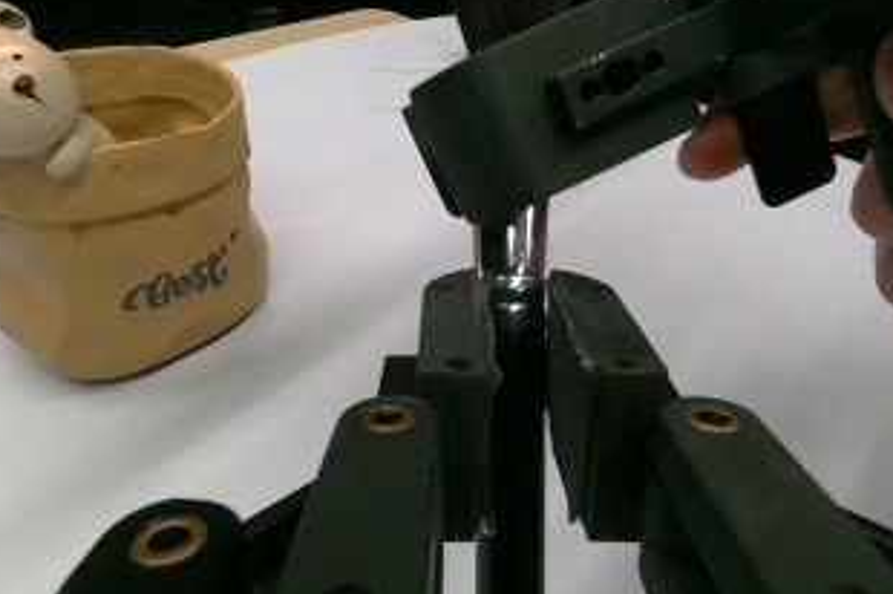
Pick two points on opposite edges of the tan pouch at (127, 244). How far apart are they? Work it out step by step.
Real size: about 9.7 cm
Edges: (75, 53), (160, 361)
Apparent size = sqrt((160 - 75)^2 + (361 - 53)^2) = 320 px
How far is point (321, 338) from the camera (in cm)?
22.1
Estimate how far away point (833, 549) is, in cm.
5.1
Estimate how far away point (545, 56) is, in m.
0.086
